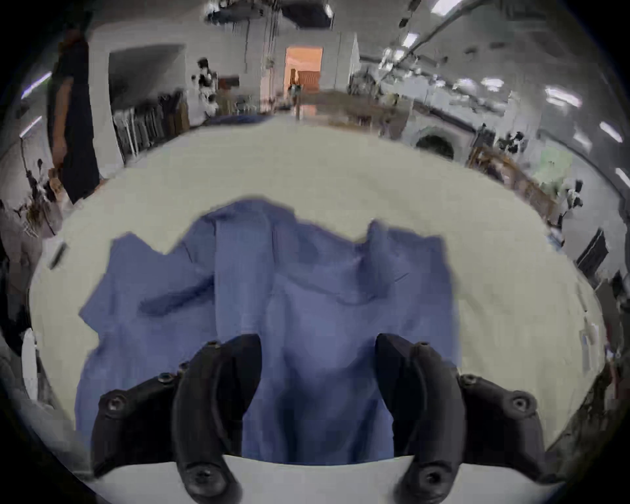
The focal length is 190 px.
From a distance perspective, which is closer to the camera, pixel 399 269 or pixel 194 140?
pixel 399 269

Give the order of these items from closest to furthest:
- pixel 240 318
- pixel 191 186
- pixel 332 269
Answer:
pixel 240 318 < pixel 332 269 < pixel 191 186

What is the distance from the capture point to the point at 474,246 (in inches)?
9.92

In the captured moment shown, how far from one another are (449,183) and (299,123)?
60.4 cm

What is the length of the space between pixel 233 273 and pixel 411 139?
1527 mm

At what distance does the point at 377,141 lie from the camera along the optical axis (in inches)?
24.20

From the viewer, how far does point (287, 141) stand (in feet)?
1.46

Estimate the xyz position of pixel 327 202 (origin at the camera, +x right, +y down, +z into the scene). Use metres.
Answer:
(0.018, -0.072, 0.264)

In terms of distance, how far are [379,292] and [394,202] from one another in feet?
0.63

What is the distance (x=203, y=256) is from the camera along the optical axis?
16.5cm

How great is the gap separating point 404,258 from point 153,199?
39.6 cm

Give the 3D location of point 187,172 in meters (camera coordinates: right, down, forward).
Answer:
(-0.257, -0.162, 0.297)

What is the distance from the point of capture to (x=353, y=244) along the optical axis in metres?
0.20

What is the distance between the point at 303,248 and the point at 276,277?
4.0 cm

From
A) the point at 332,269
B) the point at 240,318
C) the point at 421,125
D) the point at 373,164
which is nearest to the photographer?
the point at 240,318

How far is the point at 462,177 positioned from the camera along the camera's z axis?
0.54m

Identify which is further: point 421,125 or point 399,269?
point 421,125

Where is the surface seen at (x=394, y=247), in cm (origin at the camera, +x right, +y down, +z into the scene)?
(9.3, -0.5, 20.6)

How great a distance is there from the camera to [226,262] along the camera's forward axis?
0.15 metres

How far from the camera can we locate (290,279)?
6.63 inches

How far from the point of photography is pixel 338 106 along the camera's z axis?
1.16 metres

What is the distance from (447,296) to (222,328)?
226 millimetres
